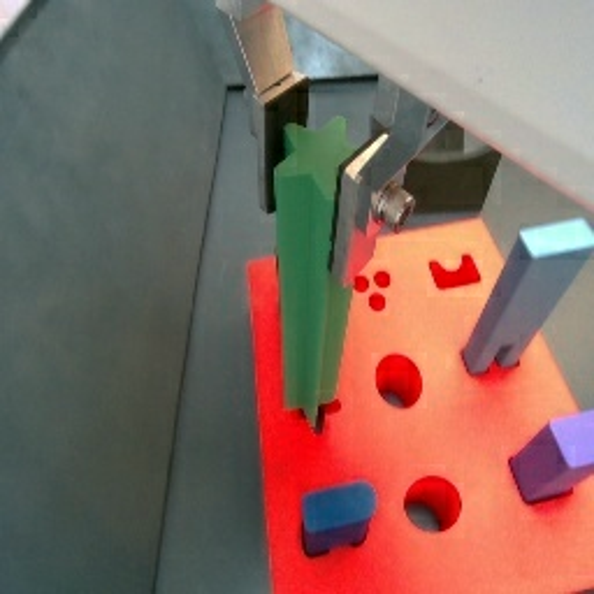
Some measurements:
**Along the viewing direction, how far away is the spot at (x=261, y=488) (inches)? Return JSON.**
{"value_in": 11.5}

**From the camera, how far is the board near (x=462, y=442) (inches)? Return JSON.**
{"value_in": 10.0}

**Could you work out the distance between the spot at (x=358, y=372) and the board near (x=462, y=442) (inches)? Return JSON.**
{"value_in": 3.2}

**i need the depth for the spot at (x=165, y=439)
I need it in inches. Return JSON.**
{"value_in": 12.0}

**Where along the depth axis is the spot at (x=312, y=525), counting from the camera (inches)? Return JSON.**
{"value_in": 7.4}

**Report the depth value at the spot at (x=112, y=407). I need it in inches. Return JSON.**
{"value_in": 11.0}

